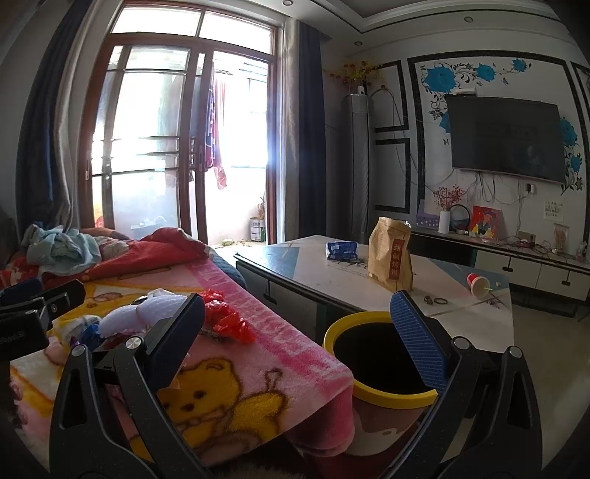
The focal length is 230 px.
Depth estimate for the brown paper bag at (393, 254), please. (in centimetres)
71.4

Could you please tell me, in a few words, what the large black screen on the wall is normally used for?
Watching programmes and videos

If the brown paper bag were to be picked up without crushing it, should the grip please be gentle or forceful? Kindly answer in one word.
Gentle

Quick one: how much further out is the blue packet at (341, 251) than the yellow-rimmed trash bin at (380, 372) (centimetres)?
66.6

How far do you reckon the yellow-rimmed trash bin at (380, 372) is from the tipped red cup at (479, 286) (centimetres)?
51.0

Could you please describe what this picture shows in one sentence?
A robot's grippers reach into a bright living room with a blanket-covered seat or bed, a table with a few items on it, a yellow-rimmed bin and a wall-mounted television.

